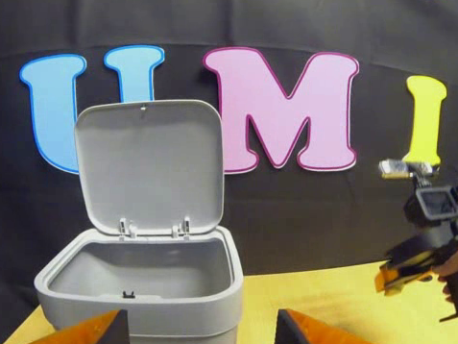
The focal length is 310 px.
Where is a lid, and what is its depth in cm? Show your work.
Position in the image: (148, 142)
Endpoints: (79, 170), (223, 165)
Apparent size = √((223 − 79)² + (170 − 165)²) = 144 px
True size ≈ 19.6 cm
Distance = focal length × true size / apparent size = 310 × 19.6 / 144 = 42.2 cm
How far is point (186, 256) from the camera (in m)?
0.441
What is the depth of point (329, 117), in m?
0.643
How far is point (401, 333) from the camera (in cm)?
47.0
